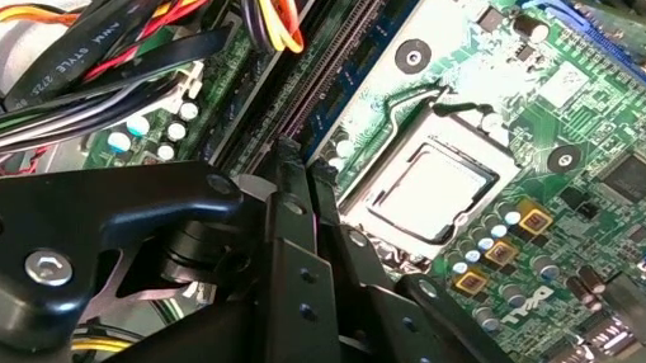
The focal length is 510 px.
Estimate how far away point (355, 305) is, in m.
0.103
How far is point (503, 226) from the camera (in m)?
0.197
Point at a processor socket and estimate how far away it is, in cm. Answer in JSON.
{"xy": [429, 184], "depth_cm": 18.8}
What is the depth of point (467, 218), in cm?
19.6
